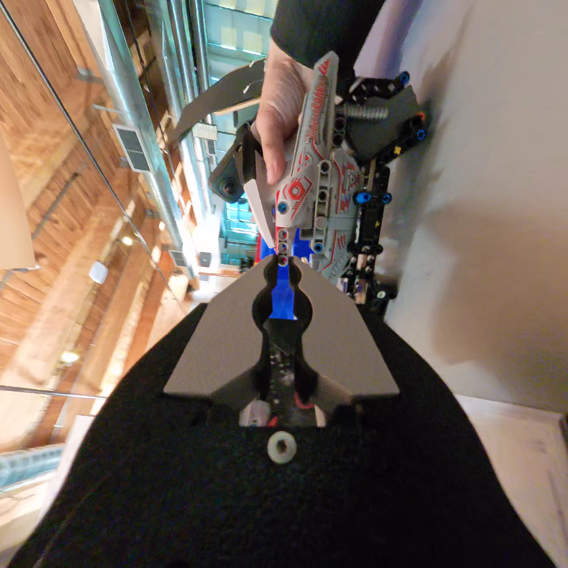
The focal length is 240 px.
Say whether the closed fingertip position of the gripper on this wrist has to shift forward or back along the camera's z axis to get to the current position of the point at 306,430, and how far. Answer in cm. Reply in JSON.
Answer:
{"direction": "back", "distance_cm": 10.0}

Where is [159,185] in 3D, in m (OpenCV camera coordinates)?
(-2.103, -1.677, 4.038)

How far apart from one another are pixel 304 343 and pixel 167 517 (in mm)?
51

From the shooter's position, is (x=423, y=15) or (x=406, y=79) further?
(x=423, y=15)

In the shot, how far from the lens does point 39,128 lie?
2607mm

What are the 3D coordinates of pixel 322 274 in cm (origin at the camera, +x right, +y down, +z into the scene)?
(2.6, -0.6, 16.1)

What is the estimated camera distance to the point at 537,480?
0.08m

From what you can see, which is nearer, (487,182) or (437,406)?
(437,406)

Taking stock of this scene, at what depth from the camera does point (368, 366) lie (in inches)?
2.83

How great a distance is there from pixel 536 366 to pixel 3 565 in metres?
3.90

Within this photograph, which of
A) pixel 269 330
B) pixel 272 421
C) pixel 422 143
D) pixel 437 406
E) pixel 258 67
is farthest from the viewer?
pixel 258 67

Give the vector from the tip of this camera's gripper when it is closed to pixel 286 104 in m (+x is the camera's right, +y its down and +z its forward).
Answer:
(0.002, -0.141, 0.055)

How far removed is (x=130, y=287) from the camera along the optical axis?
14.921ft

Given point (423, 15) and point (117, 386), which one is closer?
point (117, 386)

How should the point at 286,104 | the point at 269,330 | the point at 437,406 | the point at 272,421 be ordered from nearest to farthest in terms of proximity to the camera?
the point at 437,406 → the point at 286,104 → the point at 272,421 → the point at 269,330

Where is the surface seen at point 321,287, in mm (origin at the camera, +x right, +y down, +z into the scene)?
(17, 2, 106)

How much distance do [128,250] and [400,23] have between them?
222.24 inches

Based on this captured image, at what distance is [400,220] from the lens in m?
0.17

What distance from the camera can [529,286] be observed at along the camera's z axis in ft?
0.28

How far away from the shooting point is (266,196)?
0.21 metres

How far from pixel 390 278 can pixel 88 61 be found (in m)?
4.80

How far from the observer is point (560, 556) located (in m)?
0.07

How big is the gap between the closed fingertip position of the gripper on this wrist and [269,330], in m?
0.20

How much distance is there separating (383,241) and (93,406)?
16.214ft

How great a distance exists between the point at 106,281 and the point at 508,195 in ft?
17.04

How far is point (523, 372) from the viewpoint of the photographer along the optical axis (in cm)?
8.6

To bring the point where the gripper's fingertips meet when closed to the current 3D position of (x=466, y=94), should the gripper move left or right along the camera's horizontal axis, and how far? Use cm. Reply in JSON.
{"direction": "right", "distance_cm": 9.6}
